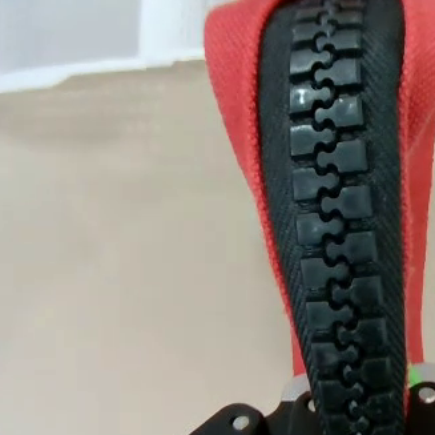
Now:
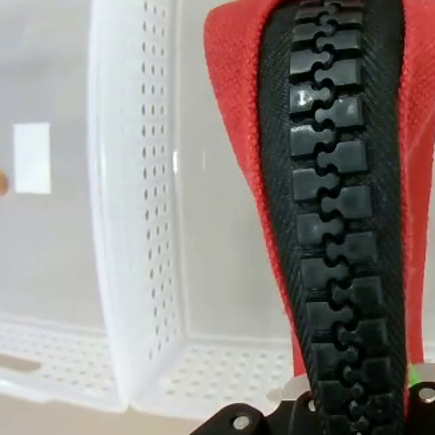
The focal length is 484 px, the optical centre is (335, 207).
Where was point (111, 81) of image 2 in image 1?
out of view
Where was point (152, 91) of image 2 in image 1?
out of view
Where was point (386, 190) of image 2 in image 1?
on the gripper
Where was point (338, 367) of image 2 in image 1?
on the gripper
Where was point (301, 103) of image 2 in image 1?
moved
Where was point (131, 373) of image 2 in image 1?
[159, 27]
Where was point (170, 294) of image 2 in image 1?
[200, 1]
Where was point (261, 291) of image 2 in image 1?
hidden
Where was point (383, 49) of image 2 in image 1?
on the gripper
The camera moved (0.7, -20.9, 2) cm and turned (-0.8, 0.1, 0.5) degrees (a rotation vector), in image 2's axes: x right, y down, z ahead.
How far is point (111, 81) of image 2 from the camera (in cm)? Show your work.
Same point in image 1: out of view, so can't triangulate
Depth by eye ≈ 22.6 cm
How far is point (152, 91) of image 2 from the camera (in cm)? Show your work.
Same point in image 1: out of view, so can't triangulate
Depth by eye ≈ 26.6 cm
